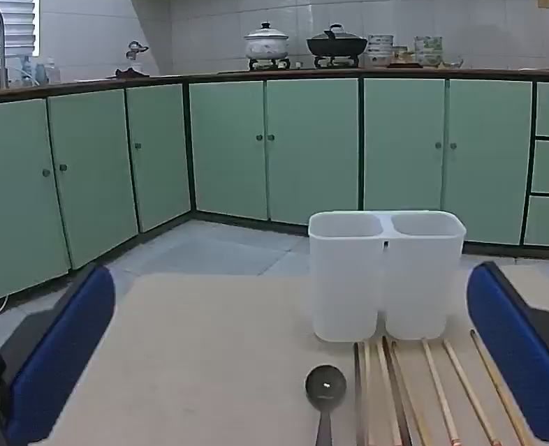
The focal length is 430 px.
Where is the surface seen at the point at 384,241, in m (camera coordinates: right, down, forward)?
(0.099, 0.018, 0.383)

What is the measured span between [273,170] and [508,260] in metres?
1.152

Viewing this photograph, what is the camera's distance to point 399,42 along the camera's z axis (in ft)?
6.762

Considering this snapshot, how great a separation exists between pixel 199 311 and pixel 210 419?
0.183 metres

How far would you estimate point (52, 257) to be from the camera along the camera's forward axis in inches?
58.94

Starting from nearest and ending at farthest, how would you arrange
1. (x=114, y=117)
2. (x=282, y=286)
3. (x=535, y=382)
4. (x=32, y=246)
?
(x=535, y=382) < (x=282, y=286) < (x=32, y=246) < (x=114, y=117)

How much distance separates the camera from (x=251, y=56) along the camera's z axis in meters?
2.094

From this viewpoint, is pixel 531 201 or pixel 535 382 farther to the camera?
pixel 531 201

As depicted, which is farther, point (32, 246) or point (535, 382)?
point (32, 246)

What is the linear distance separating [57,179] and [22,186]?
6.25 inches

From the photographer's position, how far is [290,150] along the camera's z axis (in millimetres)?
1959

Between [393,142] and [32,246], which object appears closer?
[32,246]

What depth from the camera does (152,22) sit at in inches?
97.92

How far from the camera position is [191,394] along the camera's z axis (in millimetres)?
361

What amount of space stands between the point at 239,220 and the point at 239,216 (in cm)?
2.3

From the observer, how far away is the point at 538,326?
0.269ft

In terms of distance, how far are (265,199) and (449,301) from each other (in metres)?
1.730

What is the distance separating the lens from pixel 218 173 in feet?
7.191

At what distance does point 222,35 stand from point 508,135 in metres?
1.850

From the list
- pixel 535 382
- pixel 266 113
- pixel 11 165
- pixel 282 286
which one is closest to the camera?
pixel 535 382

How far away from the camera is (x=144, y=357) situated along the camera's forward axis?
1.348 feet

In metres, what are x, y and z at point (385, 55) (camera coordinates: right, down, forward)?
(0.483, -0.719, 1.720)

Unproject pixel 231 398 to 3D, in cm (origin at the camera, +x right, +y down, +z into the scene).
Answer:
(-3.8, 15.6, 35.6)
